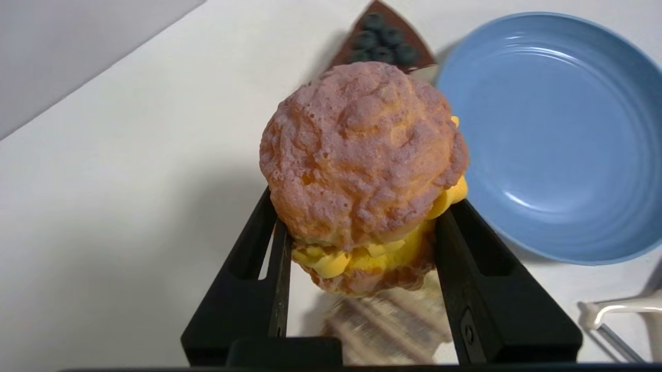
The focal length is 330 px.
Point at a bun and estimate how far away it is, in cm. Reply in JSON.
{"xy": [362, 160], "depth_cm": 9.1}
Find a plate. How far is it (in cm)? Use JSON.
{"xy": [558, 134], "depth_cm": 26.7}
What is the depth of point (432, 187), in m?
0.097
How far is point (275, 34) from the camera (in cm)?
28.8
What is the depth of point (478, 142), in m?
0.260
